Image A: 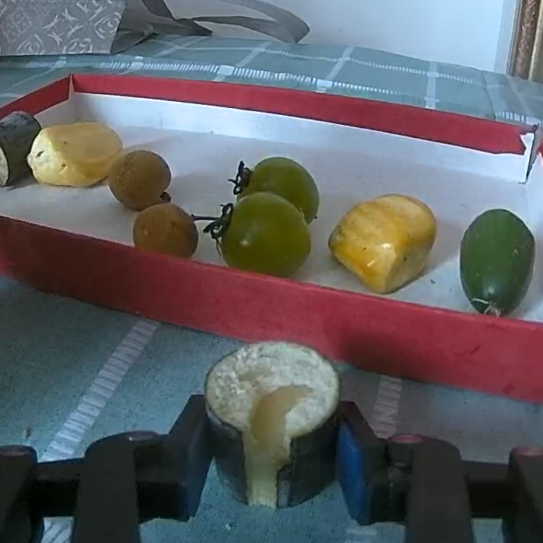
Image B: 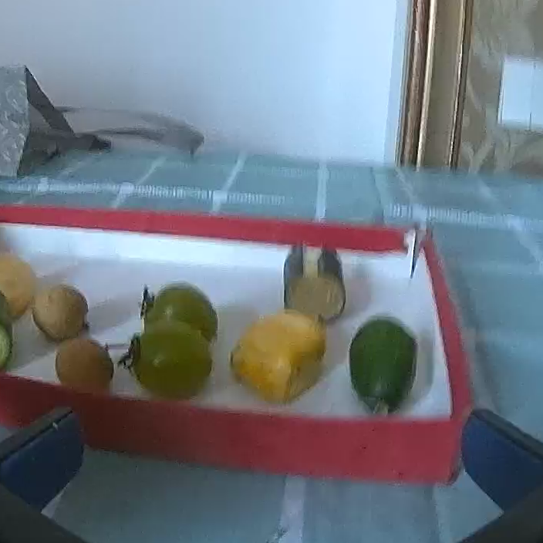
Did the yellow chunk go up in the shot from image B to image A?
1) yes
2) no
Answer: 1
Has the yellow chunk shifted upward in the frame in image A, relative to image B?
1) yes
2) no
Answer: 1
